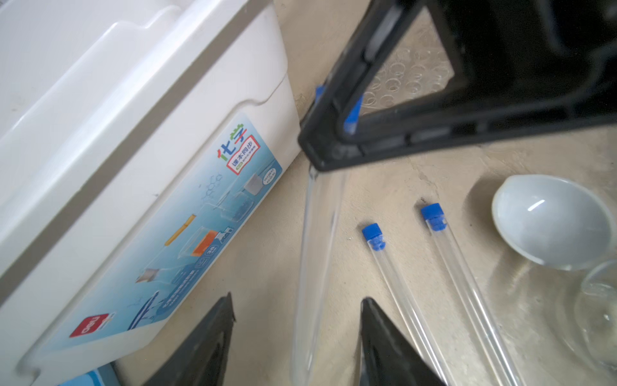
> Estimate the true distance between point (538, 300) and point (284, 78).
approx 24.0 cm
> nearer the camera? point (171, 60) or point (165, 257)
Should be point (171, 60).
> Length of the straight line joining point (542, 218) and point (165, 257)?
Close to 28.7 cm.
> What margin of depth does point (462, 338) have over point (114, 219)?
4.9 cm more distance.
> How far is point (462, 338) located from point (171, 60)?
24.4 cm
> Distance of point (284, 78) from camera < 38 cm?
yes
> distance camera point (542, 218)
It's about 16.5 cm away.
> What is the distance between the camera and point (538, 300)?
I'd estimate 15.7 cm.
